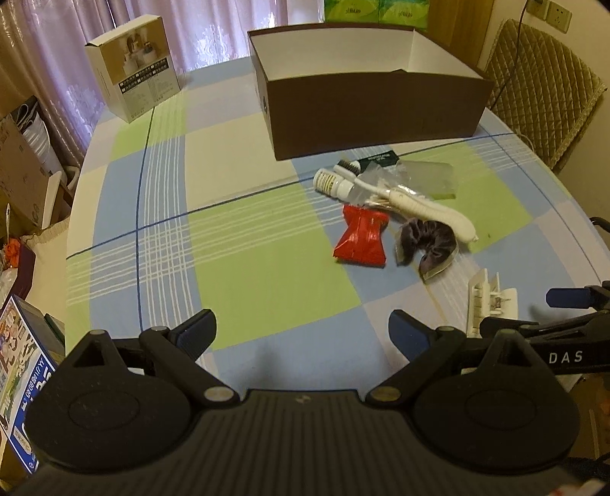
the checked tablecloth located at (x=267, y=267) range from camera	28.6 cm.
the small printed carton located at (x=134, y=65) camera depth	36.8 cm.
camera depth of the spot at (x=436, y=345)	8.1 cm.
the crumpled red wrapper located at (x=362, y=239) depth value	27.0 cm.
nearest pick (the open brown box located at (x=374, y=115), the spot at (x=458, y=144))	The open brown box located at (x=374, y=115).
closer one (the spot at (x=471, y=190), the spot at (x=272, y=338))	The spot at (x=272, y=338).
